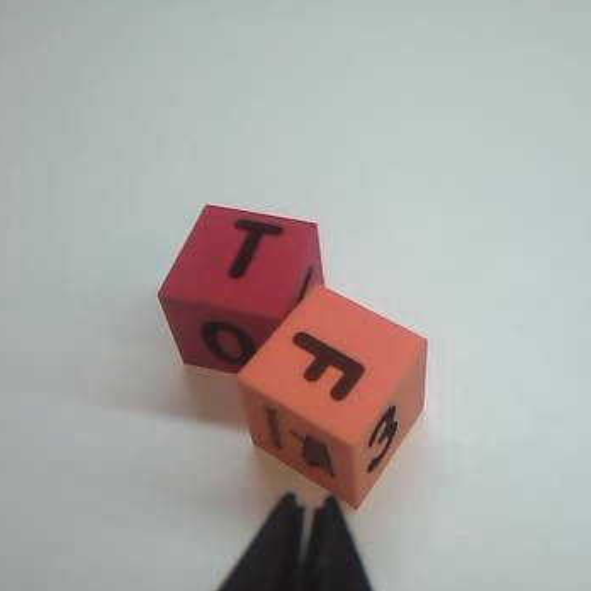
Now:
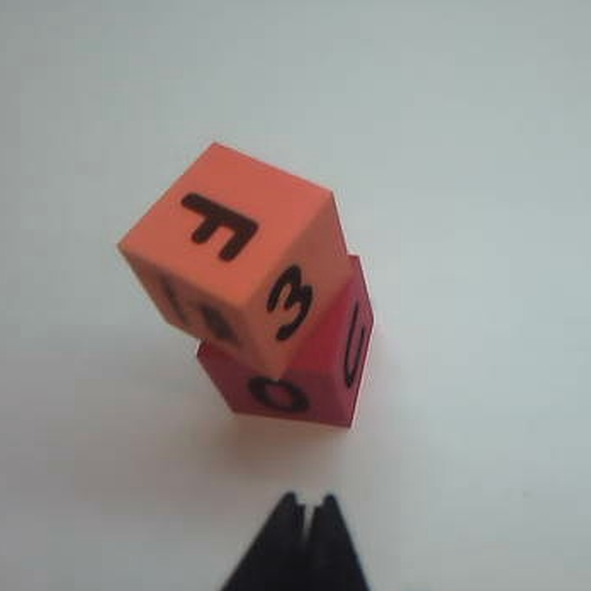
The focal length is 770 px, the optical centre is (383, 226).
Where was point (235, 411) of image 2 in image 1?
[195, 359]
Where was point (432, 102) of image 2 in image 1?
[396, 113]
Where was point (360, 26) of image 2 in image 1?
[335, 46]
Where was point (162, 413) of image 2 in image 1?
[125, 358]
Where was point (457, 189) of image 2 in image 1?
[414, 186]
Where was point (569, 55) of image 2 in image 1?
[521, 84]
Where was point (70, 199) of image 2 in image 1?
[52, 171]
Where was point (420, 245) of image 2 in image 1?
[377, 230]
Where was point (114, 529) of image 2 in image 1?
[71, 455]
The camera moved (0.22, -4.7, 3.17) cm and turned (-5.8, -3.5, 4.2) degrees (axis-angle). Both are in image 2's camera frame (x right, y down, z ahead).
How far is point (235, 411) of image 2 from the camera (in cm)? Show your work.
Same point in image 1: (195, 359)
Lens distortion: small
Corrected for the turn = (195, 359) rotated by (5.8, 3.5, -4.2) degrees = (253, 290)
Parallax in y = 290 − 411 = -121 px
Pixels from centre = 290 − 226 = 64 px
Depth = (focal length × move down − pixels from centre × move ahead) / parallax = (770 × (-4.7) − 64 × 3.17) / (-121) = (-3619 − 202.88) / (-121) = -3821.88 / (-121) = 31.6 cm
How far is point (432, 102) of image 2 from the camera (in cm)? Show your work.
Same point in image 1: (396, 113)
Lens distortion: small
Corrected for the turn = (396, 113) rotated by (5.8, 3.5, -4.2) degrees = (432, 29)
Parallax in y = 29 − 102 = -73 px
Pixels from centre = 29 − 226 = -197 px
Depth = (focal length × move down − pixels from centre × move ahead) / parallax = (770 × (-4.7) − (-197) × 3.17) / (-73) = (-3619 − (-624.49)) / (-73) = -2994.51 / (-73) = 41.0 cm
